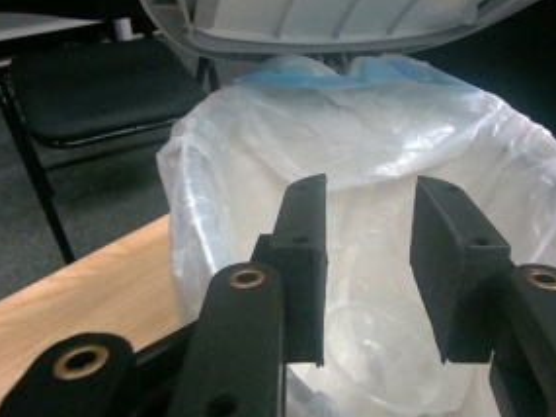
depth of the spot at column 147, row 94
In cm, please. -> about 98.2 cm
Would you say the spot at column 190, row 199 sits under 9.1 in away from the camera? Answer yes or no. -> yes
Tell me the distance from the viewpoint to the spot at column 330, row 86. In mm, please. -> about 219 mm
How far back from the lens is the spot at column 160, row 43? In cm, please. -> about 115.9 cm
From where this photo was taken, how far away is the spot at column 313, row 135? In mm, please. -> about 234 mm
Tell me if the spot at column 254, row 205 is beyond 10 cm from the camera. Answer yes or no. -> yes
